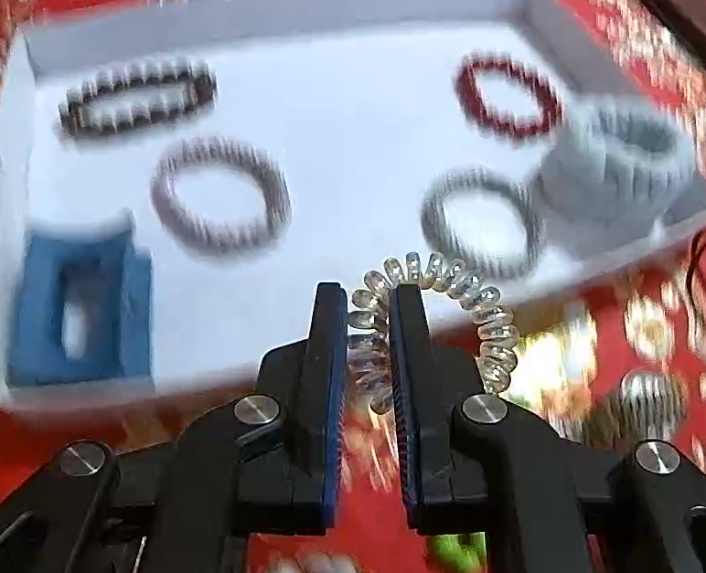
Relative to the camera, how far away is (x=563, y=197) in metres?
0.264

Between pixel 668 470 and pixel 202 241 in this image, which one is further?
pixel 202 241

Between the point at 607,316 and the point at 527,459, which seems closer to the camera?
the point at 527,459

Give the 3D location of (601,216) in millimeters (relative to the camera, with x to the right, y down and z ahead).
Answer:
(124, -31, 261)

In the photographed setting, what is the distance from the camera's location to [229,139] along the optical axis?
0.268 m

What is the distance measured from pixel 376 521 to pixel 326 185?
15.1 centimetres

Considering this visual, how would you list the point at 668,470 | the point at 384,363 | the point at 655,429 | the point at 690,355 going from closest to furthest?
1. the point at 668,470
2. the point at 384,363
3. the point at 655,429
4. the point at 690,355

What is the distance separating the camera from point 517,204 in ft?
0.884

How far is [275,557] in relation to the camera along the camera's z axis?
7.28 inches

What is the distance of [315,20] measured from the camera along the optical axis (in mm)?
308

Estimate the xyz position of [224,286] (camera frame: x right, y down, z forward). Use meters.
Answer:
(-0.053, 0.001, 0.230)

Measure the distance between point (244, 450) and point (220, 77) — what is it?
0.257m

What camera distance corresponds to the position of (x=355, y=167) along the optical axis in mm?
269

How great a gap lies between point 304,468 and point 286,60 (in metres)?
0.271

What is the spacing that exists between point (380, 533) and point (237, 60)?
25.3 cm

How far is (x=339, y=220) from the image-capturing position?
253 mm

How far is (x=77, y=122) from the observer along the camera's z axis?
0.253 metres

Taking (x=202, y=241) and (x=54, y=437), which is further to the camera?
(x=202, y=241)

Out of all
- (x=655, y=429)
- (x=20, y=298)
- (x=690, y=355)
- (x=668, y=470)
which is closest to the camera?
(x=668, y=470)

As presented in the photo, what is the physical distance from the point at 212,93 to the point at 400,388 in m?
0.231

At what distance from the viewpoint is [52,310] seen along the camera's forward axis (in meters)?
0.191

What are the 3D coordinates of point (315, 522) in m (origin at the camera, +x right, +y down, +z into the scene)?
(-0.005, 0.034, 0.075)

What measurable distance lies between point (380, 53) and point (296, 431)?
28.1 centimetres
